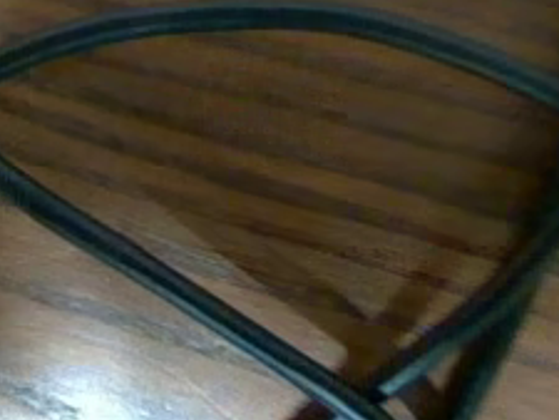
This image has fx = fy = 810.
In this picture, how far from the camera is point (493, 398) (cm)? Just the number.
13.3
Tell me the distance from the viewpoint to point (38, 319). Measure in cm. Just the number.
12.6
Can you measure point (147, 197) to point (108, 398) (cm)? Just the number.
3.2
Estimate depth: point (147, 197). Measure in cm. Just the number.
12.5
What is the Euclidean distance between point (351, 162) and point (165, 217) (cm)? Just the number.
3.0
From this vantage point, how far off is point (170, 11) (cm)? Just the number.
12.2
